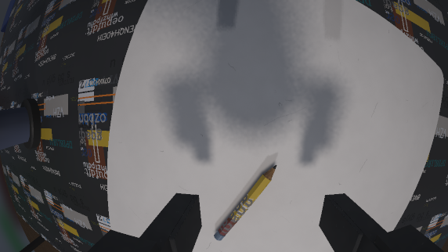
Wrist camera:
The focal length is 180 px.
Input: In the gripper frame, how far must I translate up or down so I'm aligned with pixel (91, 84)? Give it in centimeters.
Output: Nudge it 9.9 cm up.
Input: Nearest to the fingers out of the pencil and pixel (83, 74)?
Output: The pencil is the closer one.
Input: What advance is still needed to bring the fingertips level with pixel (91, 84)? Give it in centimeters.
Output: About 6.6 cm, forward only.
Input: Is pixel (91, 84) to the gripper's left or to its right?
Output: For pixel (91, 84), it's left.
